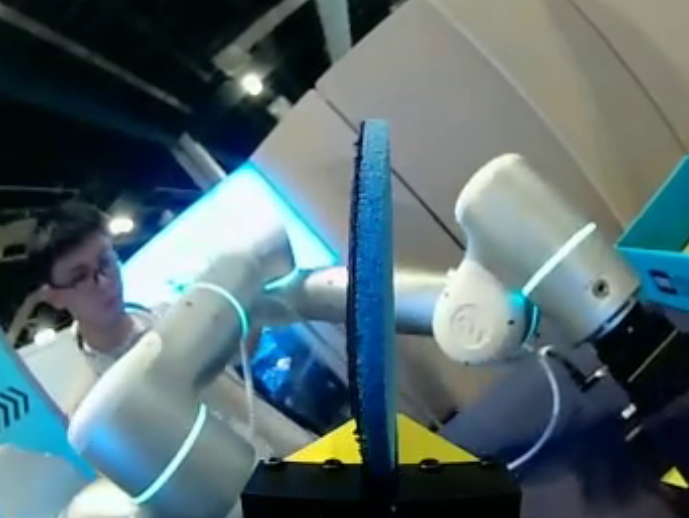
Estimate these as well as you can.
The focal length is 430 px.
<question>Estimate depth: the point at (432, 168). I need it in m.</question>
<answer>1.868 m</answer>
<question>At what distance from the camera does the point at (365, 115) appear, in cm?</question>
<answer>188.6 cm</answer>
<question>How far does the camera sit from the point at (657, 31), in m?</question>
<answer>1.571 m</answer>
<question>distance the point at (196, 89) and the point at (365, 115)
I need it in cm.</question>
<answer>441.0 cm</answer>
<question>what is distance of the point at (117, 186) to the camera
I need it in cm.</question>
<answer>566.9 cm</answer>
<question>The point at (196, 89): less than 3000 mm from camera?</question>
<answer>no</answer>
